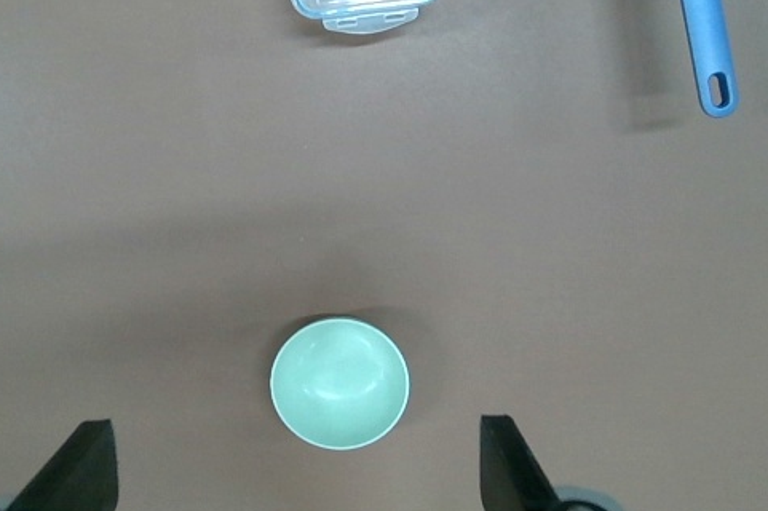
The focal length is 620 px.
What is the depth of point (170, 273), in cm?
64.1
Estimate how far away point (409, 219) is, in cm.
62.5
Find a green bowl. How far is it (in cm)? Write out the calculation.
Location: (340, 377)
Endpoints: (292, 336), (387, 431)
Apparent span = √((387 − 292)² + (431 − 336)²) = 134 px
True span ≈ 13.3 cm
Distance from the camera = focal length × true span / apparent span = 620 × 13.3 / 134 = 61.5 cm
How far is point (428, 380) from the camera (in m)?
0.650
